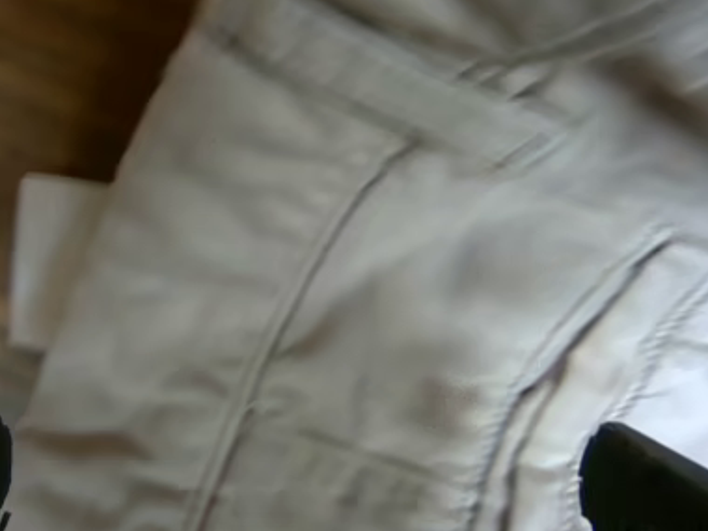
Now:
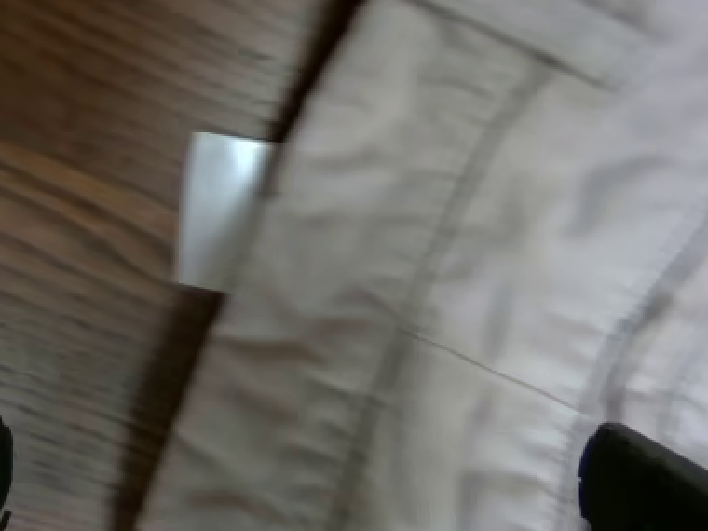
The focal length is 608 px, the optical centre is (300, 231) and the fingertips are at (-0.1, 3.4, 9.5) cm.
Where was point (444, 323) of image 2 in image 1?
[300, 402]
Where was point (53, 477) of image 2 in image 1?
out of view
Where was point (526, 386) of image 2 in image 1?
[403, 467]
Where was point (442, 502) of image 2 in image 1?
out of view
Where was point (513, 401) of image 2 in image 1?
[388, 485]
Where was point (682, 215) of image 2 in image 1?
[583, 275]
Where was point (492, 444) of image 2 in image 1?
out of view
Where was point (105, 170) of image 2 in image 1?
out of view
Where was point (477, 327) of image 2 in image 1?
[340, 405]
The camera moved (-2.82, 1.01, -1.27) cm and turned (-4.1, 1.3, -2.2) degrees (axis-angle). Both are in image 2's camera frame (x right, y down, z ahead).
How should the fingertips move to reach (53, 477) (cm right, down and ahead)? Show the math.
Match in image 1: out of view, so can't triangulate
Estimated depth: about 15.4 cm
Right of the camera = (x - centre x) * depth / focal length = (53 - 300) * 15.4 / 608 = -6.3 cm
Down from the camera = (y - centre y) * depth / focal length = (477 - 231) * 15.4 / 608 = 6.2 cm
From the fingertips = (right, down, depth) - fingertips = (-6.3, 6.2, 15.4) - (-0.1, 3.4, 9.5) = (-6.2, 2.8, 5.9) cm
If I closed now, would that point be between the fingertips? no
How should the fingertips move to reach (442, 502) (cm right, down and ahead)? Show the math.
Match in image 1: out of view, so can't triangulate
Estimated depth: about 18.2 cm
Right of the camera = (x - centre x) * depth / focal length = (442 - 300) * 18.2 / 608 = 4.3 cm
Down from the camera = (y - centre y) * depth / focal length = (502 - 231) * 18.2 / 608 = 8.1 cm
From the fingertips = (right, down, depth) - fingertips = (4.3, 8.1, 18.2) - (-0.1, 3.4, 9.5) = (4.4, 4.7, 8.7) cm
If I closed now, would that point be between the fingertips? no
